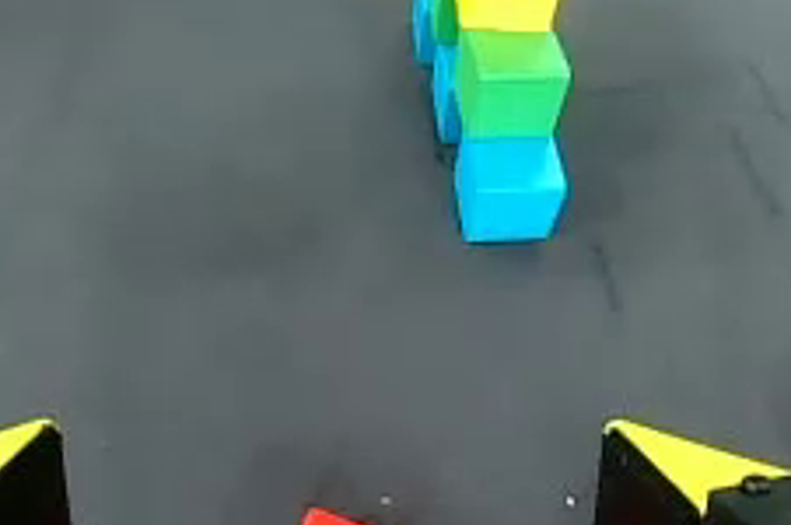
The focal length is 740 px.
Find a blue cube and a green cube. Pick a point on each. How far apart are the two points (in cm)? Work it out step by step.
Blue cube: at (512, 183), depth: about 23.5 cm
Green cube: at (512, 75), depth: about 22.3 cm
Difference in the image plane: about 3.4 cm
Depth difference = 23.5 - 22.3 = 1.2 cm
Straight-line distance = sqrt(difference in the image plane^2 + depth difference^2) = sqrt(3.4^2 + 1.2^2) = 3.6 cm
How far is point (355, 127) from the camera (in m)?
0.29
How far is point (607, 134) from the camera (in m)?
0.29
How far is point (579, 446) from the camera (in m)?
0.21
